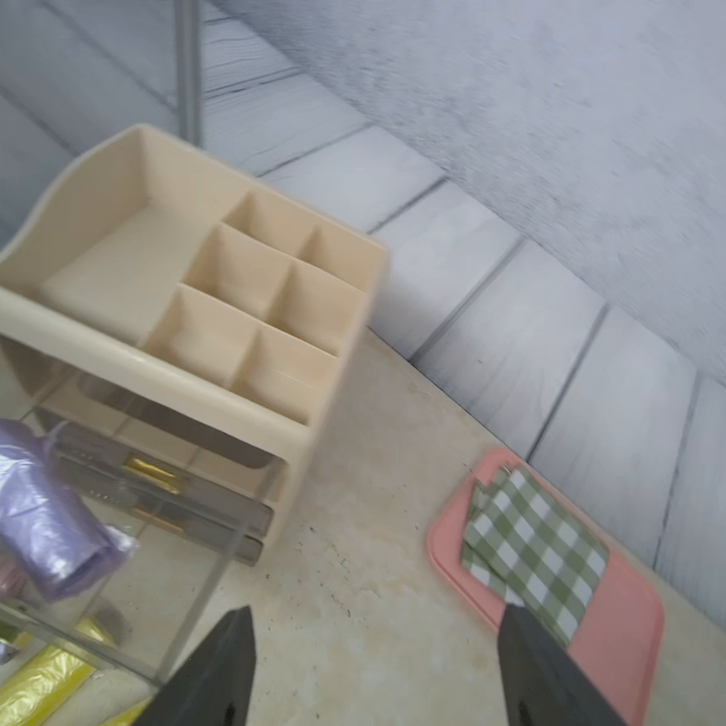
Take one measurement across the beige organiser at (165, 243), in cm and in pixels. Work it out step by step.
Real size: about 19.9 cm
Opposite edges: (26, 220), (332, 404)
Size in the image = sqrt((332 - 26)^2 + (404 - 220)^2) = 357 px
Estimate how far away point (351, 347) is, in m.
0.266
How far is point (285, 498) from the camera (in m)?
0.308
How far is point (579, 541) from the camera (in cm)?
54.7
